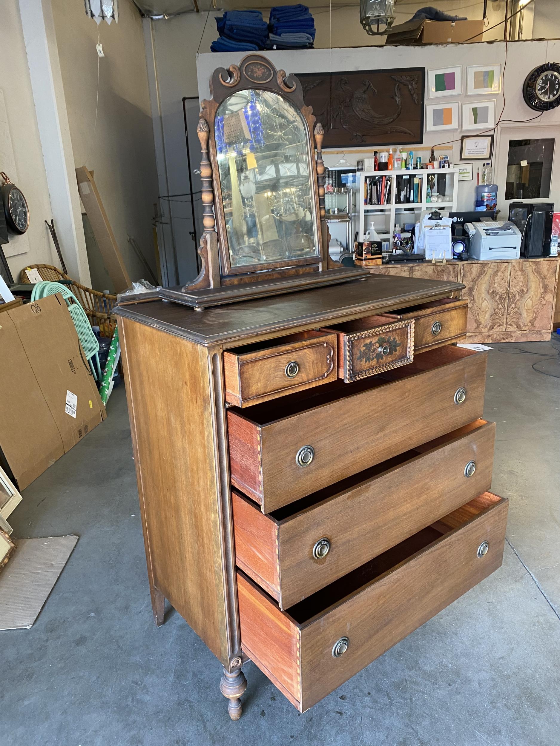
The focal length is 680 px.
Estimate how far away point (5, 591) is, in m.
2.68
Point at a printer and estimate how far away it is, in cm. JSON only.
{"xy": [493, 239], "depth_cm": 471.4}
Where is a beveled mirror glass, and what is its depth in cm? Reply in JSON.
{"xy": [265, 180], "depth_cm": 230.4}
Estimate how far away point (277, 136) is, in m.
2.31
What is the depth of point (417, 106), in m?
4.99
